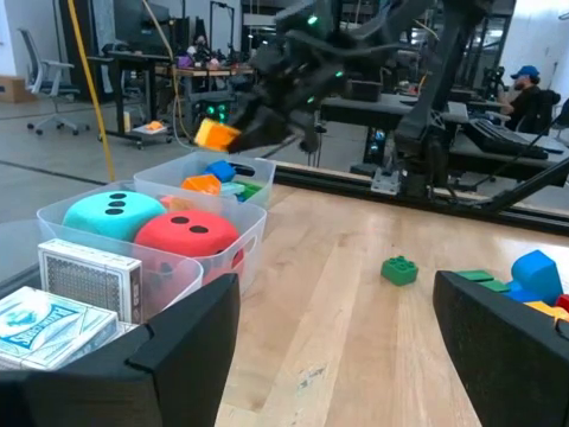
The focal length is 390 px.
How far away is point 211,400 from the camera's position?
83 millimetres

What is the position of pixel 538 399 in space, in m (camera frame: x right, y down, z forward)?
(0.044, 0.032, 0.064)

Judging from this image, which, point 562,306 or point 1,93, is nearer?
point 562,306

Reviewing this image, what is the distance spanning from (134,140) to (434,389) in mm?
3702

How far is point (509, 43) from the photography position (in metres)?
4.10

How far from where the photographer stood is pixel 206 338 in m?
0.08

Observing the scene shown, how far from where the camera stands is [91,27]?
345.0cm

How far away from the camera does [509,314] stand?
7.4 centimetres

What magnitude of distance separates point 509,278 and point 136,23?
3826 millimetres

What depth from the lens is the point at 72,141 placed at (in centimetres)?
355.1

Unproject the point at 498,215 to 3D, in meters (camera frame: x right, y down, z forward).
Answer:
(0.408, 0.003, 0.713)

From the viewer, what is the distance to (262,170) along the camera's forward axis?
602 millimetres

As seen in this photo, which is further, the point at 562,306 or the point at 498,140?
the point at 498,140

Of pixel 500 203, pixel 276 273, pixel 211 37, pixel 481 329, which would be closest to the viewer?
pixel 481 329

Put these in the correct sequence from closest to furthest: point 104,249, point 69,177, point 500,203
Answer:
point 104,249
point 500,203
point 69,177

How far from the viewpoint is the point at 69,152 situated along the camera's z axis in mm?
3241

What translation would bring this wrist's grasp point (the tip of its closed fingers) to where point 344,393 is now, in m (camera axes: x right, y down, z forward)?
(0.036, 0.129, 0.205)

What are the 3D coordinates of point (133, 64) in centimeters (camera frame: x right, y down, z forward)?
(-132.8, -131.0, 342.3)

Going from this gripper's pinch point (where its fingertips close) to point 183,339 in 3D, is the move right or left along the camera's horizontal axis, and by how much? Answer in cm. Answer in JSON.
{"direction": "left", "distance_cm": 3.2}

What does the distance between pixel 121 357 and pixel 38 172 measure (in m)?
3.25

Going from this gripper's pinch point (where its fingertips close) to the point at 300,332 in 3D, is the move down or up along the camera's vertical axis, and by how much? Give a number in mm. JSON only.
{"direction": "down", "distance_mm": 99}

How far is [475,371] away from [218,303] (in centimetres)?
6.0

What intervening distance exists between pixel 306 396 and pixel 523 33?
4992 millimetres

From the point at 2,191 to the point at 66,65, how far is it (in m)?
1.99

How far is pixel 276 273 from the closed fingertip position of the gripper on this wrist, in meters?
0.38

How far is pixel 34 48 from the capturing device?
3.95 m

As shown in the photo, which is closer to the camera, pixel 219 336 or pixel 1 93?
pixel 219 336
